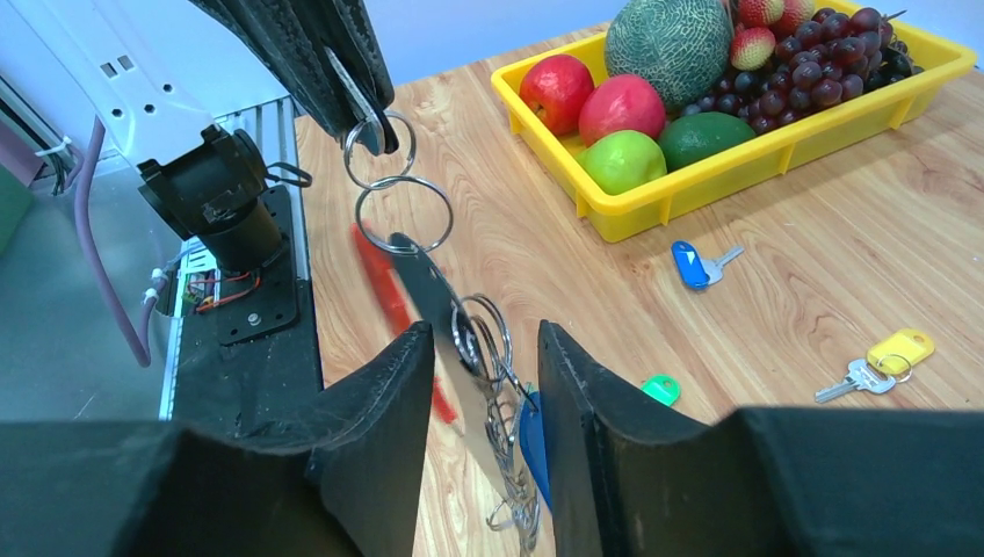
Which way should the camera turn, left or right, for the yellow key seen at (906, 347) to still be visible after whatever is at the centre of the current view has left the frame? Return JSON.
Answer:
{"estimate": "right"}
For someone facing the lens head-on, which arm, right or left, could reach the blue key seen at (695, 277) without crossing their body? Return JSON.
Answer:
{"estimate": "left"}
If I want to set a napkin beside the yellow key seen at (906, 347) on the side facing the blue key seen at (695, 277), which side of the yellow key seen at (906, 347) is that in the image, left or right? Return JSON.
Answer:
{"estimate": "left"}
